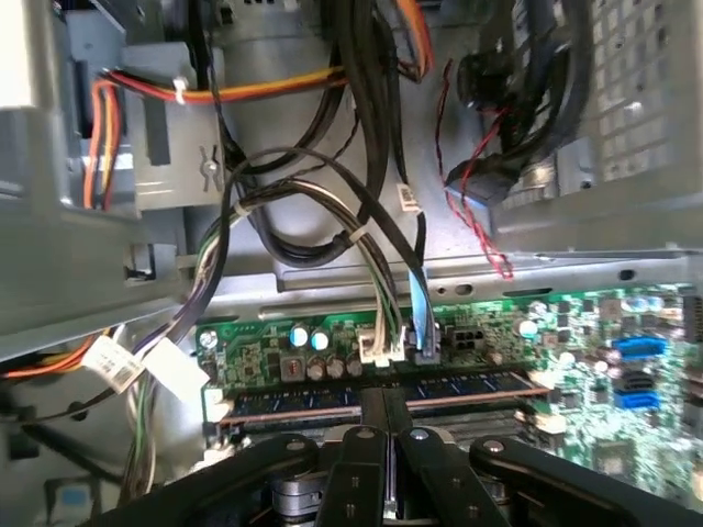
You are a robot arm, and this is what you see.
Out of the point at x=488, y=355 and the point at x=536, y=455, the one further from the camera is the point at x=488, y=355.
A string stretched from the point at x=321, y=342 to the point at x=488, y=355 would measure 7.9 cm.
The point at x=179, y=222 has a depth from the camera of 20.2 cm.
